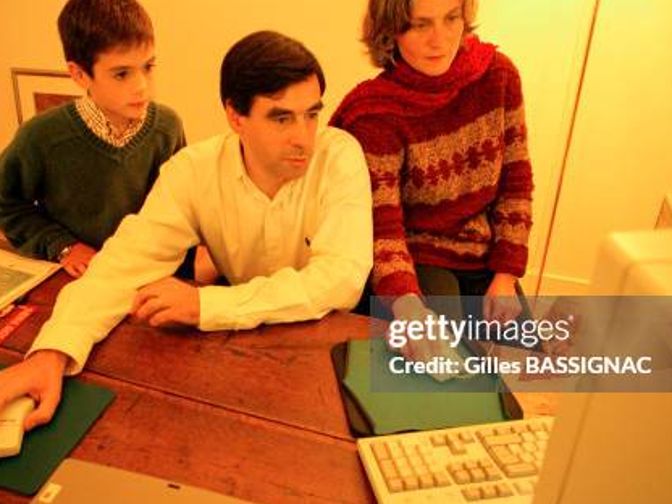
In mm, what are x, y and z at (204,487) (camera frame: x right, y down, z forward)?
(-163, 287, 635)

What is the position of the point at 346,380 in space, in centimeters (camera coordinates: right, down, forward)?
(1, 20, 82)

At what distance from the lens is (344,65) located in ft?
7.85

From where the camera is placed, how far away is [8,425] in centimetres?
67

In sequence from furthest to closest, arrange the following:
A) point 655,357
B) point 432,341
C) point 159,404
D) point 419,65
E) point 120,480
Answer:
point 419,65, point 432,341, point 159,404, point 120,480, point 655,357

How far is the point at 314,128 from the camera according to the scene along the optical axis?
111cm

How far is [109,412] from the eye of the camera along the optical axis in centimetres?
74

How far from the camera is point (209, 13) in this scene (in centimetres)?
240

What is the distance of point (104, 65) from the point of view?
1.33 metres

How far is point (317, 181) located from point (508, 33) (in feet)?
4.84

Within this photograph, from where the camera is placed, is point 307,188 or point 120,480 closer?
point 120,480

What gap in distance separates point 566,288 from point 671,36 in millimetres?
1128

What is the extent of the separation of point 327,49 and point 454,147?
1264 mm

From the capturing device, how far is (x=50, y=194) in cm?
146

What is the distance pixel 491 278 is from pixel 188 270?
0.87m

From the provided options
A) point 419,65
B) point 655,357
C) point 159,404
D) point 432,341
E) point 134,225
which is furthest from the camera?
point 419,65

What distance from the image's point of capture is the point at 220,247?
49.8 inches

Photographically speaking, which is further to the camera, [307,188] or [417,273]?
[417,273]

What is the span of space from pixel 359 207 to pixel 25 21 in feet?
8.39

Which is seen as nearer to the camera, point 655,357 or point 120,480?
point 655,357

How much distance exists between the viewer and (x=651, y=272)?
295mm

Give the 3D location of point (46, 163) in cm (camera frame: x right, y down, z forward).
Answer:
(-84, -25, 142)

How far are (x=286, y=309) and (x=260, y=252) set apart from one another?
0.34 meters
